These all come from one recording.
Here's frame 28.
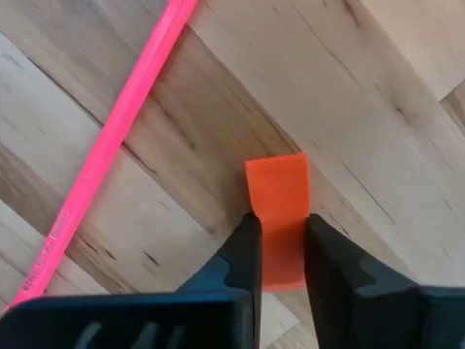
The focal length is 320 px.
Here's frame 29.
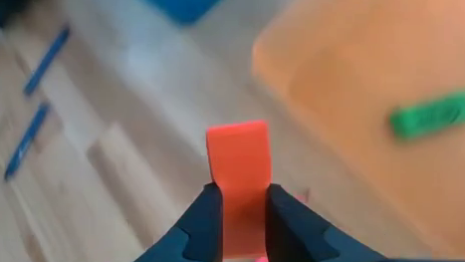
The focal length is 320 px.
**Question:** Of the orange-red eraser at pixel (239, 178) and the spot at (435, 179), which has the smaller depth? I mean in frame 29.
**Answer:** orange-red eraser at pixel (239, 178)

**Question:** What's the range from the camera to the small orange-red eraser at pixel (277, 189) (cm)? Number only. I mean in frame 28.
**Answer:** 9.6

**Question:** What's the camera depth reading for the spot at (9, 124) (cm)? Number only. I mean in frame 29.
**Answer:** 34.0

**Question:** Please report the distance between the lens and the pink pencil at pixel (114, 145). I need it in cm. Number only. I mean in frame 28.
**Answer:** 9.5

